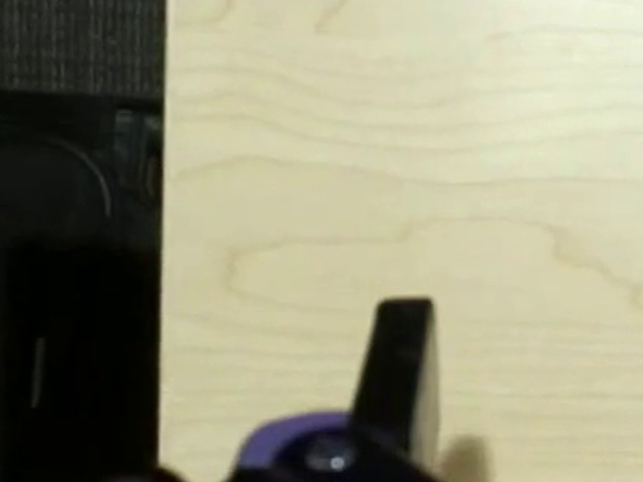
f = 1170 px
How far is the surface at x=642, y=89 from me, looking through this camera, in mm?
332

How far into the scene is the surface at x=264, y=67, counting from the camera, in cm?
33.4

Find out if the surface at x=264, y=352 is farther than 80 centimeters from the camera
no

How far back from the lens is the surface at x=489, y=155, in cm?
33.5

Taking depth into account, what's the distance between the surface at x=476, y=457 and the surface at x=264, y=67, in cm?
12.9

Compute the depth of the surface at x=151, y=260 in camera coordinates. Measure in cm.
89.3

